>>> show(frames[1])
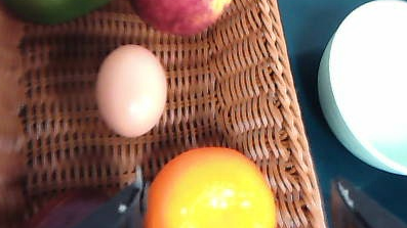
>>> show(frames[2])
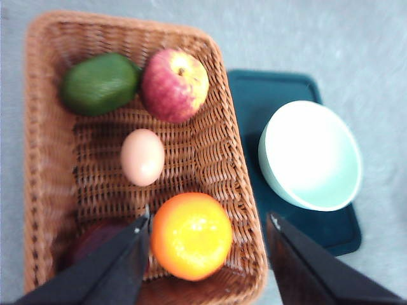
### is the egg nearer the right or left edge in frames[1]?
left

